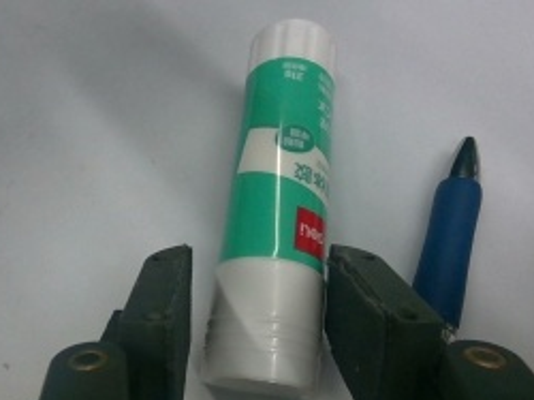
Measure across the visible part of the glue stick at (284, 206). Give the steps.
True size ≈ 2.3 cm
Edges: (231, 198), (328, 214)
Size in the image = √((328 − 231)² + (214 − 198)²) = 98 px
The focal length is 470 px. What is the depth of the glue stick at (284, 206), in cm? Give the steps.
Distance from the camera = focal length × true size ÷ size in the image = 470 × 2.3 ÷ 98 = 11.0 cm
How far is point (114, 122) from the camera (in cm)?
14.8
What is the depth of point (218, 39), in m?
0.156
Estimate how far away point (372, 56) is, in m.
0.146
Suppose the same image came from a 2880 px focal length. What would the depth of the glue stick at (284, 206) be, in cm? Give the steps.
Distance from the camera = focal length × true size ÷ size in the image = 2880 × 2.3 ÷ 98 = 67.6 cm
